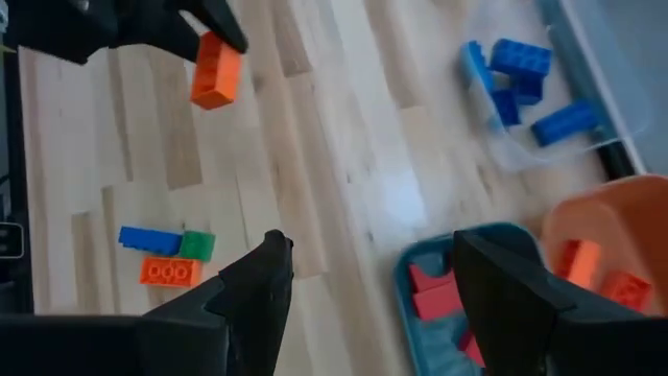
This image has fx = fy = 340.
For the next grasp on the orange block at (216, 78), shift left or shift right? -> I'd say left.
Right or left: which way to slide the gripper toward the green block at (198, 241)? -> Easy: left.
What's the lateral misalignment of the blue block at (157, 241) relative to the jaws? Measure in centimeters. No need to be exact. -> 22 cm to the left, more or less.
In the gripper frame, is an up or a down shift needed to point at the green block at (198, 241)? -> To aim directly at the green block at (198, 241), the end effector must shift, in its own frame, down.
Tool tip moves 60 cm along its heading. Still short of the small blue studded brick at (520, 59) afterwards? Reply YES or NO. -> NO
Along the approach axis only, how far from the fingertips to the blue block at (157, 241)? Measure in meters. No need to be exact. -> Something like 0.25 m.
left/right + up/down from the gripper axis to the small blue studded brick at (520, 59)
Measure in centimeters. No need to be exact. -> Move 20 cm to the right and 6 cm up.
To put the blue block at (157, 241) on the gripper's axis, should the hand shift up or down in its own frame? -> In the gripper frame, the vertical direction toward the blue block at (157, 241) is down.
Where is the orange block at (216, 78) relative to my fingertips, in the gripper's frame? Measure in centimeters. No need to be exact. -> Measured from the fingertips in the gripper's frame, the orange block at (216, 78) lies 11 cm to the left, 4 cm up and 18 cm forward.
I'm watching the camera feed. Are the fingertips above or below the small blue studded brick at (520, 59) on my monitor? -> The fingertips appear below the small blue studded brick at (520, 59) in the image.
